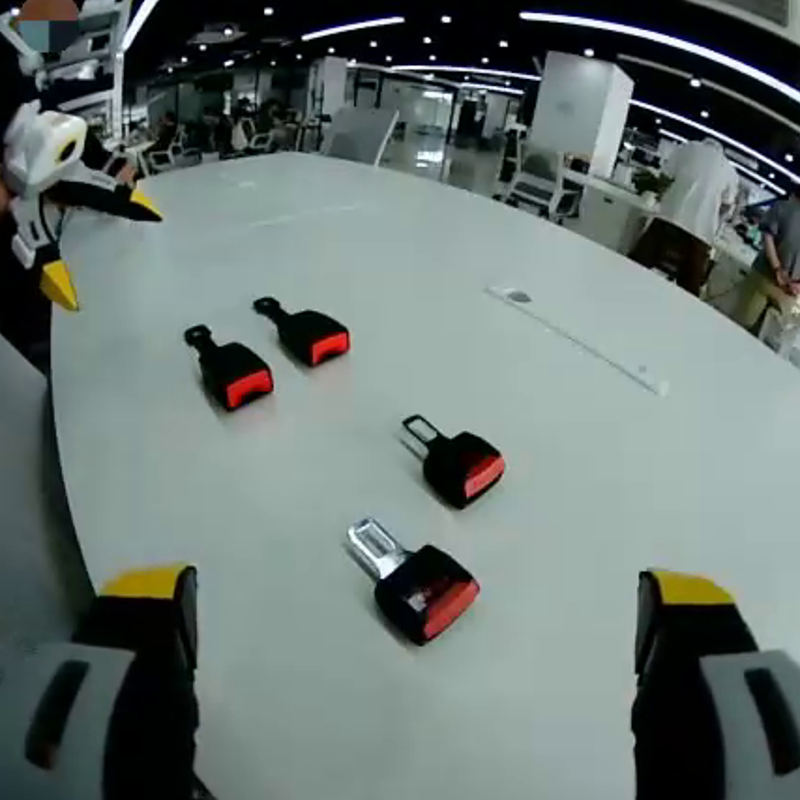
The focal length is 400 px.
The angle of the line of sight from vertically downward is 48 deg.
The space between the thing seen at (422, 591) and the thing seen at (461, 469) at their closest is 4.9cm.
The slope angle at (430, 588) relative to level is 2 deg.
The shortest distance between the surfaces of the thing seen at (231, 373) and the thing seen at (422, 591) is 14.4cm.
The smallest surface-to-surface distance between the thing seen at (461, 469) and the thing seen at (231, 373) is 11.7cm.
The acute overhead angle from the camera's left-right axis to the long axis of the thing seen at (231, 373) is 44 deg.
